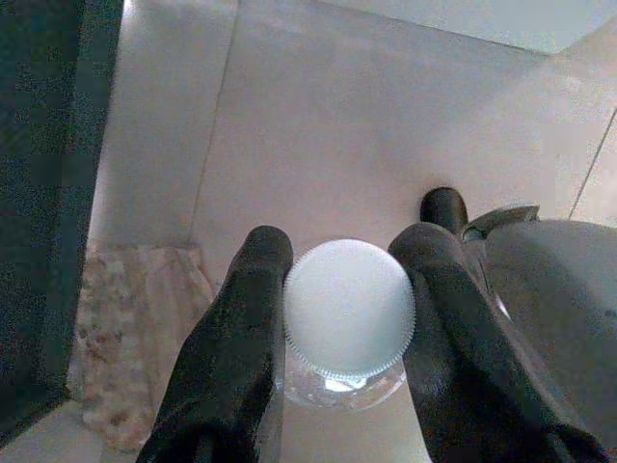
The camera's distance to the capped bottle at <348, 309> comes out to 3 in.
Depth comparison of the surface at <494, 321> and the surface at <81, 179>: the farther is the surface at <81, 179>.
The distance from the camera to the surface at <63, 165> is 25 in.
